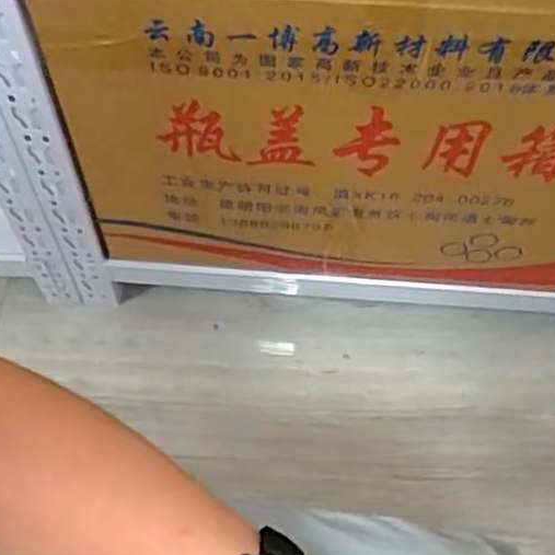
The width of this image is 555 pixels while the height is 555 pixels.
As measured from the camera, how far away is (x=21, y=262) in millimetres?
968

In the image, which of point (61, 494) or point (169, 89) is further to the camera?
point (169, 89)

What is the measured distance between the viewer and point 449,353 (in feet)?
3.489

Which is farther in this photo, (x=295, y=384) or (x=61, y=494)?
(x=295, y=384)

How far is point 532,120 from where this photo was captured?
0.656m

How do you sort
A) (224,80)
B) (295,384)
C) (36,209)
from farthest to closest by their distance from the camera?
(295,384) → (36,209) → (224,80)

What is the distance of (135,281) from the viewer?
1005 mm

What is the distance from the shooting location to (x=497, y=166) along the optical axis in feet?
2.366

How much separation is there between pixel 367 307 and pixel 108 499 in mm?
781

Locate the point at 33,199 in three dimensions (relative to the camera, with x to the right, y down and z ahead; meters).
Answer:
(-0.281, -0.090, 0.827)

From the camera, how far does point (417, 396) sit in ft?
3.417

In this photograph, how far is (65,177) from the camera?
793mm

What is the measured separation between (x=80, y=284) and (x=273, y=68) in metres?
0.530

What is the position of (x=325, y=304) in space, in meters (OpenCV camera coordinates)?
(0.069, 0.037, 1.080)

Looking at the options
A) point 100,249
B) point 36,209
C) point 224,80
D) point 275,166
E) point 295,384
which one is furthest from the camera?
point 295,384

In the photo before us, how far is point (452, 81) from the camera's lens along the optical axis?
0.609 m

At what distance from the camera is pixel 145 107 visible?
669 millimetres

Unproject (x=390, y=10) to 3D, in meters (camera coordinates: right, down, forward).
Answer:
(0.086, -0.205, 0.548)

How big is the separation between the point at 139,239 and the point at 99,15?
37.5 cm

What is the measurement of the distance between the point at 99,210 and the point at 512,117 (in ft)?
1.541

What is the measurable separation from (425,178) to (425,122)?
9.4 centimetres

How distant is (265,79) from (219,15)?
0.255 ft

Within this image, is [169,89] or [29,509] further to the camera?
[169,89]
